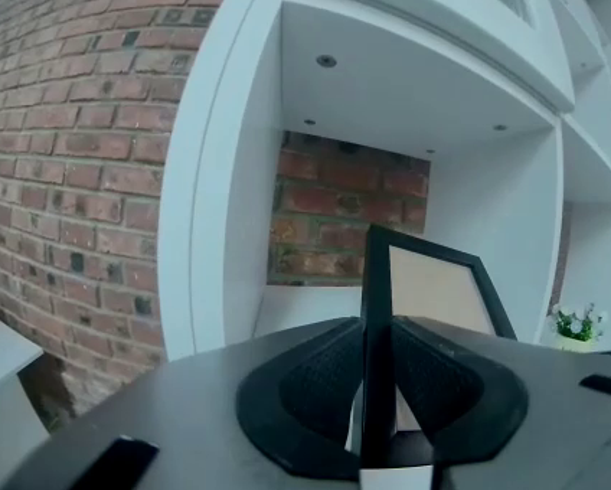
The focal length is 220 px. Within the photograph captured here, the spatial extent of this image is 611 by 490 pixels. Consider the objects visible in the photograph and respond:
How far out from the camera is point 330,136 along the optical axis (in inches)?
11.44

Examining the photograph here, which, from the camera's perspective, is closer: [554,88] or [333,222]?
[554,88]

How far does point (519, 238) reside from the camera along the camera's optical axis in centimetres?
15.4

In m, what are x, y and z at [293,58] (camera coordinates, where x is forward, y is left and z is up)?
(0.130, 0.018, 0.135)

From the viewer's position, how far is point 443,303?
0.12 meters

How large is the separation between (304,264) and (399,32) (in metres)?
0.38

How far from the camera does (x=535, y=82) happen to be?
0.261 ft

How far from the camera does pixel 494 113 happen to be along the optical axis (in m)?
0.12

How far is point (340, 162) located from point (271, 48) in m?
0.31

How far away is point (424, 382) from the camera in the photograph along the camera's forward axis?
75mm

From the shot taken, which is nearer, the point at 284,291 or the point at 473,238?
the point at 473,238

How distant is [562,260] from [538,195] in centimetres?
77.1

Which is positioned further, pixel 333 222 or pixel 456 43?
pixel 333 222

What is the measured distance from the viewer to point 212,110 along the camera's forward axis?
3.42 inches

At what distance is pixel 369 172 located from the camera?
0.40 metres

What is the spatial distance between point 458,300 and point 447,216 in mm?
205

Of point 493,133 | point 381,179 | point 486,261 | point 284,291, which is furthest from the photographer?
point 381,179

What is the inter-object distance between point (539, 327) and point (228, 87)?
11.98 inches

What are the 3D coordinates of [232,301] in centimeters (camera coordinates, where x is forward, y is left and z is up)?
(12.2, 4.0, -3.1)

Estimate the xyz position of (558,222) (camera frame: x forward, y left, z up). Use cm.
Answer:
(11.2, -22.7, 1.2)

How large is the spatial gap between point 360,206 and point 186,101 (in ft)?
1.18

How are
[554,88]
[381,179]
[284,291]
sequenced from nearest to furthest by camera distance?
1. [554,88]
2. [284,291]
3. [381,179]

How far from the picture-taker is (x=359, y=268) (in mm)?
429
